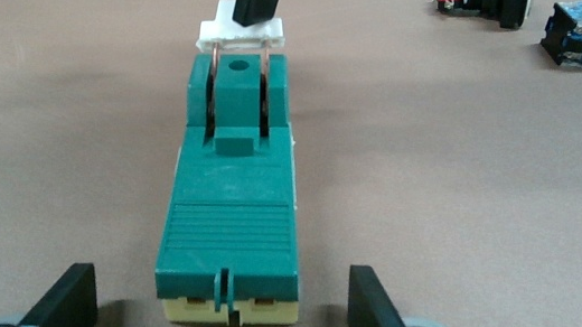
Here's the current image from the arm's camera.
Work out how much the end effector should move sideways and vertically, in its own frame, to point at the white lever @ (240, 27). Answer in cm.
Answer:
The gripper should go 0.6 centimetres right and 10.6 centimetres up.
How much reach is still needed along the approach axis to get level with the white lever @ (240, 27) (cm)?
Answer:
Around 5.3 centimetres forward.
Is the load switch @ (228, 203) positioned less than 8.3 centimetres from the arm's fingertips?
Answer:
Yes.
